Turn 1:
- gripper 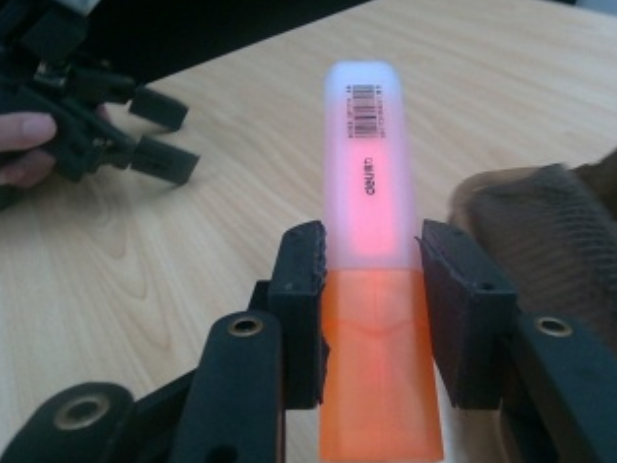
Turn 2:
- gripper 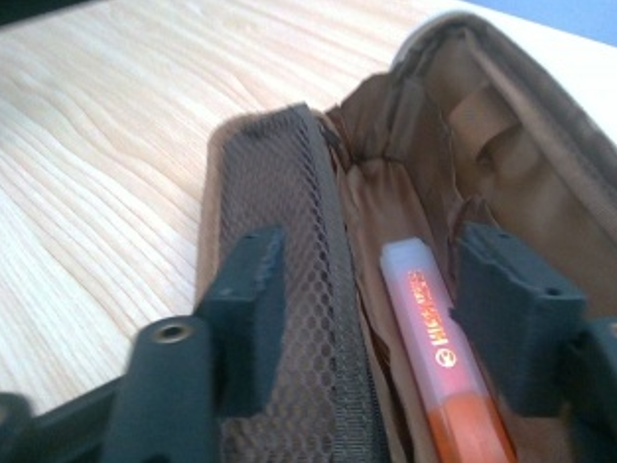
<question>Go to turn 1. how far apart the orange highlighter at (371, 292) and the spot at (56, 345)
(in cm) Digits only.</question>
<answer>20</answer>
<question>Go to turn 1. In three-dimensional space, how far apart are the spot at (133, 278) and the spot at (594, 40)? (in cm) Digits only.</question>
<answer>44</answer>
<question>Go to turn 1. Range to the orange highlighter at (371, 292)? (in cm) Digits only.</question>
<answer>9</answer>
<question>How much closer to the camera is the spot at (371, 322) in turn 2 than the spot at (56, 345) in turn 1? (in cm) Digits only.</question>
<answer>4</answer>
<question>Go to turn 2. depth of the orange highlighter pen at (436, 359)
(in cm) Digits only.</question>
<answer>17</answer>
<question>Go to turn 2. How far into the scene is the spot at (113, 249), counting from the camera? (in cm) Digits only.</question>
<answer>23</answer>
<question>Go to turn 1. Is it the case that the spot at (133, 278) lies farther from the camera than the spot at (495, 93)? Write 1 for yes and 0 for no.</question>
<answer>0</answer>
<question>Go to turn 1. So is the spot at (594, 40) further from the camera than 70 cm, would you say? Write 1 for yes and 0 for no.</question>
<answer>0</answer>
